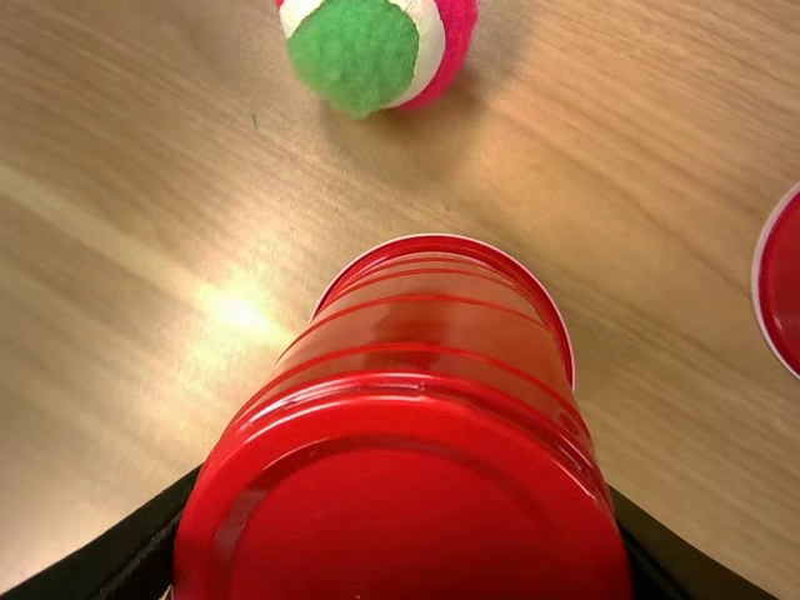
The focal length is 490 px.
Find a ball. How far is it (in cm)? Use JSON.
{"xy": [370, 55], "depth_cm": 13.9}
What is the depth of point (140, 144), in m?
0.208
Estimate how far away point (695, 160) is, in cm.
18.4
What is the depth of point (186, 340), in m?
0.208
